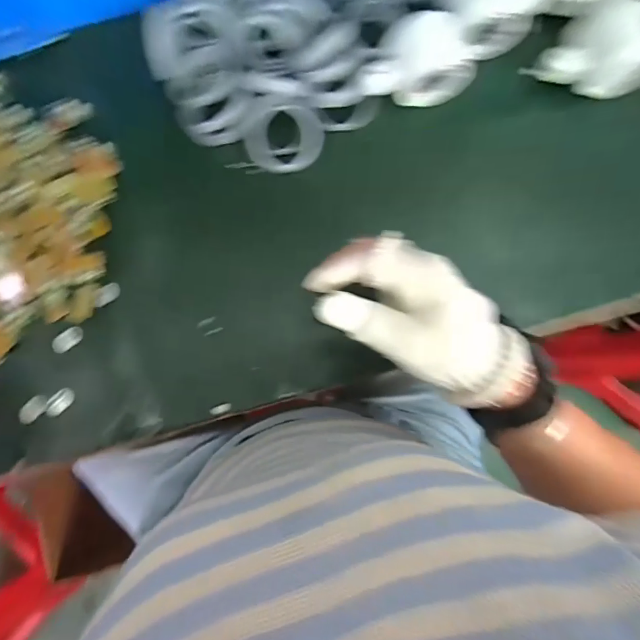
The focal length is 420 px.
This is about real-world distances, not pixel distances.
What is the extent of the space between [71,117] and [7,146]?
0.07m

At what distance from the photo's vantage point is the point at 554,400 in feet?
0.97

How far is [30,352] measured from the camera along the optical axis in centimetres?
37.0

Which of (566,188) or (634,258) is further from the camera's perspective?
(566,188)

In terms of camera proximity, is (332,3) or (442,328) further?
(332,3)

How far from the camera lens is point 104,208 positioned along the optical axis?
38.4cm

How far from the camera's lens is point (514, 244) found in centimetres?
47.9

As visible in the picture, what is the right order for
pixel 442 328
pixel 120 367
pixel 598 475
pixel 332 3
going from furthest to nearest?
pixel 332 3 → pixel 120 367 → pixel 598 475 → pixel 442 328

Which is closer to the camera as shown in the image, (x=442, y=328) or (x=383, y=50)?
(x=442, y=328)

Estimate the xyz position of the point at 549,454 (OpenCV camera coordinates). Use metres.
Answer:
(0.186, 0.111, 0.353)

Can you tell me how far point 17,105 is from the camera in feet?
1.33

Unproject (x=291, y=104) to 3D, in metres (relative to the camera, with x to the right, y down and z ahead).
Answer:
(-0.028, -0.202, 0.396)

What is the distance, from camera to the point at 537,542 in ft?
0.70

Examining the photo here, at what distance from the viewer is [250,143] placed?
390 millimetres

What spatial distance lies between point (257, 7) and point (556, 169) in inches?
12.73

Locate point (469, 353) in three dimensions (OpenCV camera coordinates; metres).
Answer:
(0.094, 0.022, 0.273)

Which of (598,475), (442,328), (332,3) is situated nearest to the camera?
(442,328)

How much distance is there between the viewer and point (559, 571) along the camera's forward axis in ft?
0.66

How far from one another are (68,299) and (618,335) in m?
1.05

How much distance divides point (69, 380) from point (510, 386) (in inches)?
14.48

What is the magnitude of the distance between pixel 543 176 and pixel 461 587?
0.40 metres

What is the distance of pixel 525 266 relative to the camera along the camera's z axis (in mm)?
470

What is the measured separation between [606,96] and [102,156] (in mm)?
463
